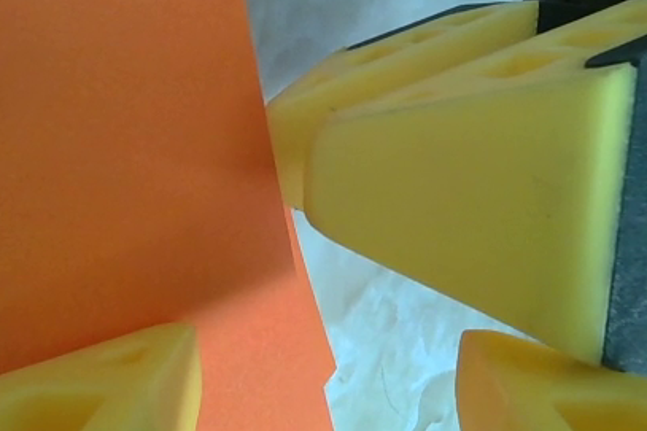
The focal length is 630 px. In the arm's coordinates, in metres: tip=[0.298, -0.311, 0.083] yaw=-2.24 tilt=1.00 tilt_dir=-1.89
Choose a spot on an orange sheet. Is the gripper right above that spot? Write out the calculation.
Orange sheet: at (51, 178)
Spot straight below the gripper: (248, 326)
Gap right in the image ≈ -0.029 m
Gap up in the image ≈ 0.029 m
Image right, in the arm's axes = (cos(yaw), sin(yaw)) = (cos(-2.24), sin(-2.24)) = (-0.620, -0.784)
Image up, in the arm's axes = (-sin(yaw), cos(yaw)) = (0.784, -0.620)
Move = gap right · image right + gap up · image up = -0.029 · (-0.620, -0.784) + 0.029 · (0.784, -0.620) = (0.041, 0.005) m
Target = tip + move = (0.298, -0.311) + (0.041, 0.005) = (0.339, -0.306) m
Length of the move = √(0.041² + 0.005²) = 0.041 m
Lined up (within 0.02 m)? 0.041 ≥ 0.02, so no
